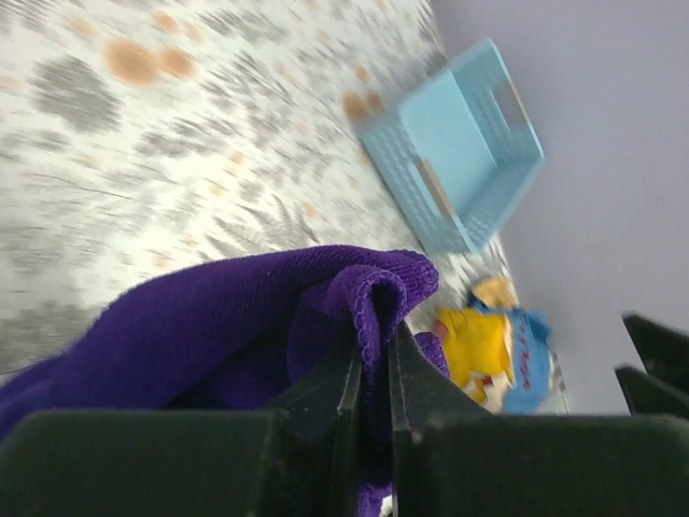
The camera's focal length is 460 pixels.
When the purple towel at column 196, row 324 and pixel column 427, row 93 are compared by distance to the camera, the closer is the purple towel at column 196, row 324.
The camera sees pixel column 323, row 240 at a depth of 535 mm.
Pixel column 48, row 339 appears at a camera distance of 351 mm.
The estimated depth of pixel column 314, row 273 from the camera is 130 mm.
